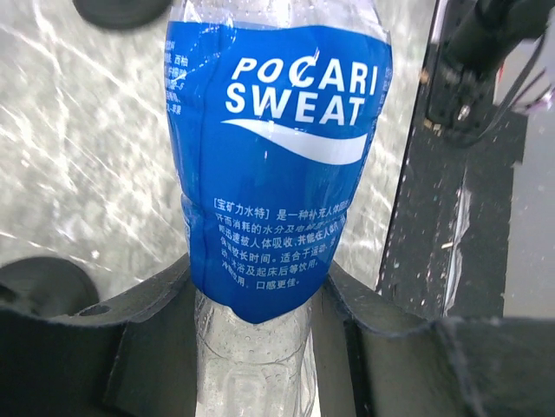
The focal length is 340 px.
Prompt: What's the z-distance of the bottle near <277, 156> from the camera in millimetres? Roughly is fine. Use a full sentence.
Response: By my estimate, the bottle near <277, 156> is 70 millimeters from the camera.

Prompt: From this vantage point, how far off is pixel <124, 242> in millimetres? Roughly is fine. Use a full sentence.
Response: The picture puts pixel <124, 242> at a depth of 313 millimeters.

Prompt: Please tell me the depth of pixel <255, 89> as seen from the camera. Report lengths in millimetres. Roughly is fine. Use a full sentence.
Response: Measured from the camera, pixel <255, 89> is 67 millimeters away.

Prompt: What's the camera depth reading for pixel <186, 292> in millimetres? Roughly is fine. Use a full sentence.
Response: In camera coordinates, pixel <186, 292> has a depth of 95 millimeters.

